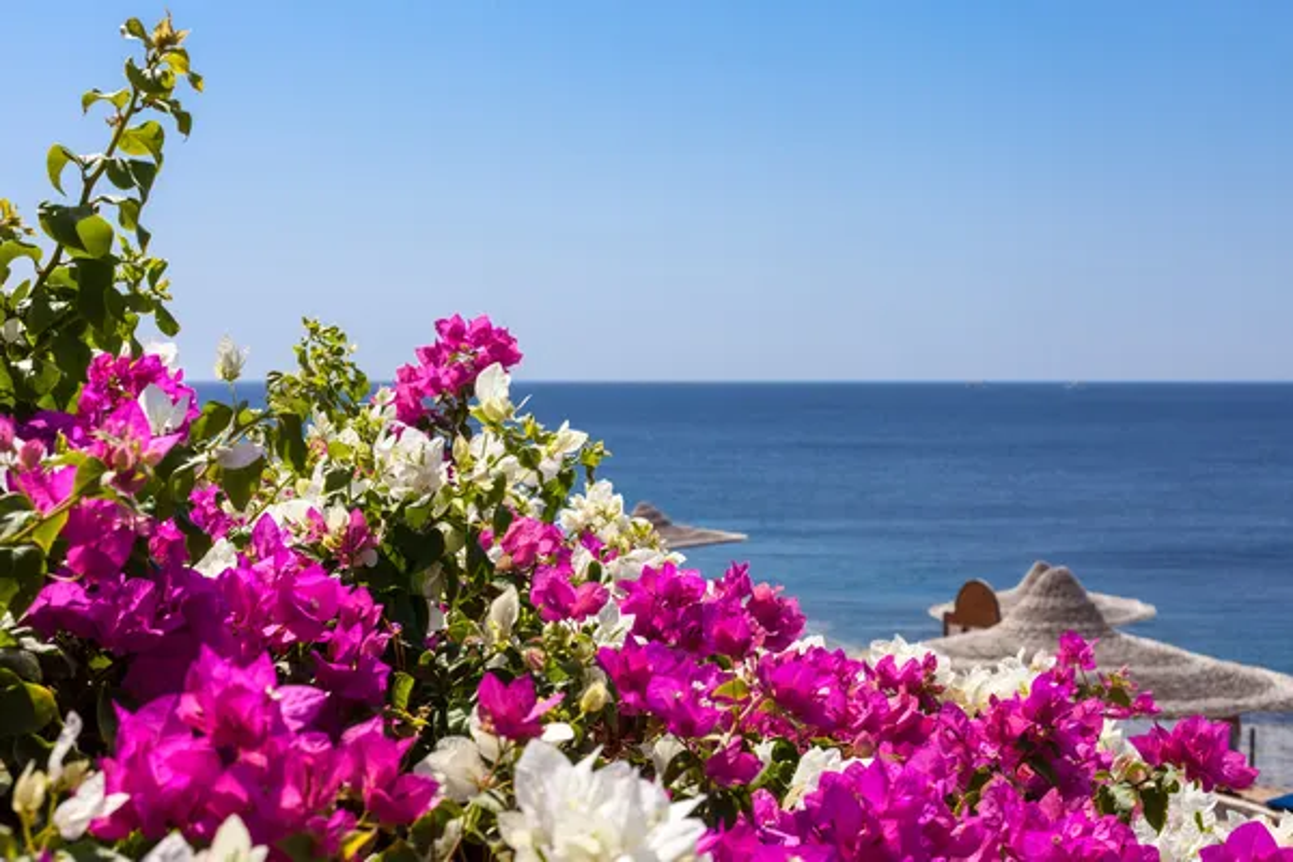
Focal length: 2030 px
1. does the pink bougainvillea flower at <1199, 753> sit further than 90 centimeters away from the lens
Yes
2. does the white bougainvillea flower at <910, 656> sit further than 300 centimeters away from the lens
No
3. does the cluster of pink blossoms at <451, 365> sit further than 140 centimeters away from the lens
Yes
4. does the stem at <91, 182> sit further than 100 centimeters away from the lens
Yes
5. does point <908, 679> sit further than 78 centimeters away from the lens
Yes
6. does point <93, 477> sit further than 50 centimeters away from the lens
Yes
